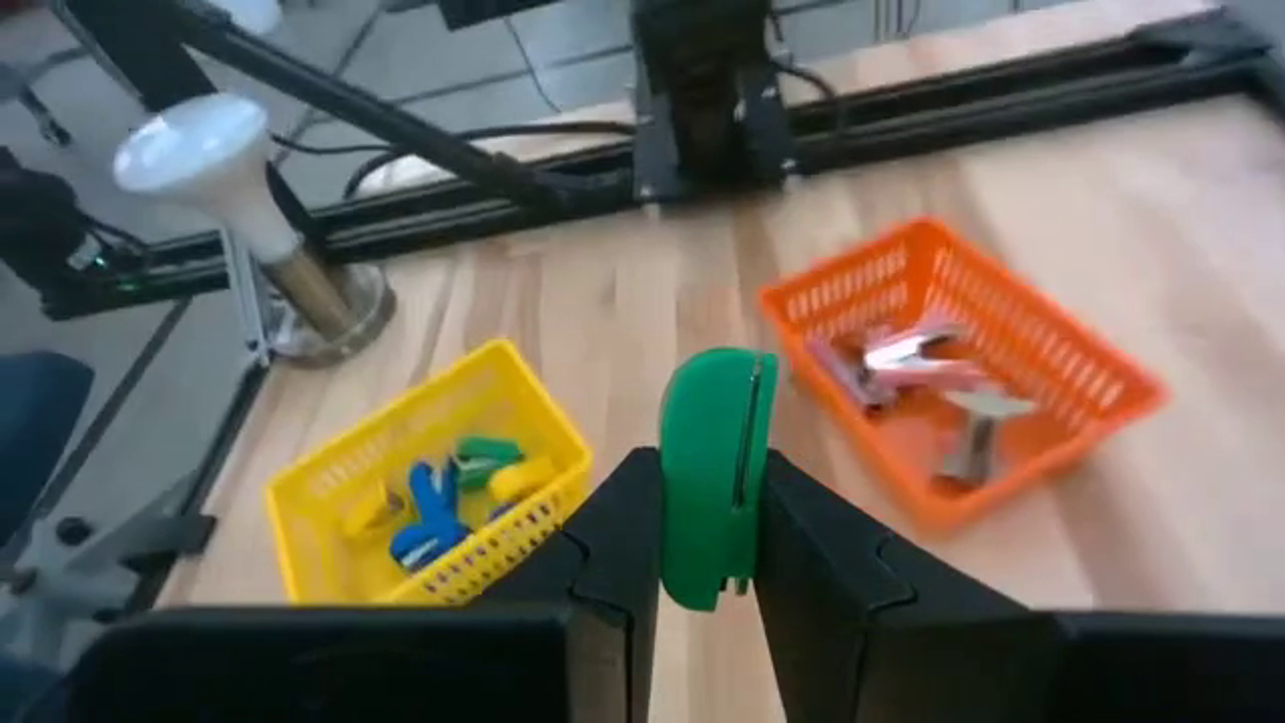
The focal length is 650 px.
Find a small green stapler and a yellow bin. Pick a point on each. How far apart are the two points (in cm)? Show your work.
Small green stapler: pixel (715, 472), depth ≈ 9.5 cm
Yellow bin: pixel (322, 511), depth ≈ 36.4 cm
Offset in the image plane ≈ 20.2 cm
Depth offset = 36.4 − 9.5 = 26.9 cm
Straight-line distance = √(offset in the image plane² + depth offset²) = √(20.2² + 26.9²) = 33.6 cm
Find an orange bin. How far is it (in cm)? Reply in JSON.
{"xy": [1045, 330], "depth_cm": 30.8}
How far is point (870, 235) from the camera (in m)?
0.445
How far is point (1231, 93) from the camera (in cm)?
45.0
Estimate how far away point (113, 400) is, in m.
1.935
